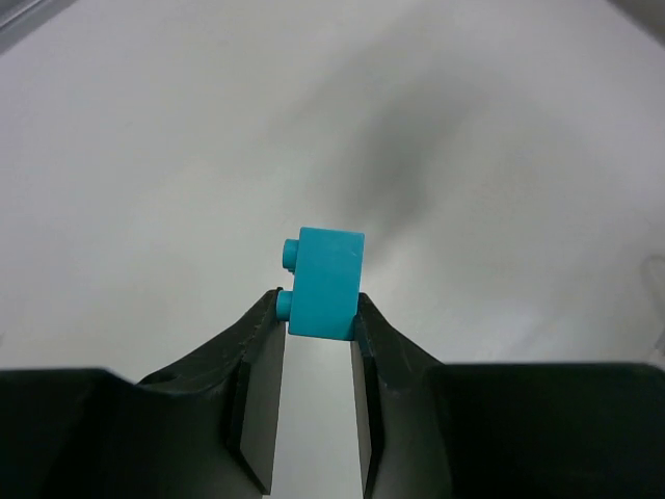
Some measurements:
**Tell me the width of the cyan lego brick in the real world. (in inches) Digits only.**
0.7

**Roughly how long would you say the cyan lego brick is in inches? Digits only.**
1.2

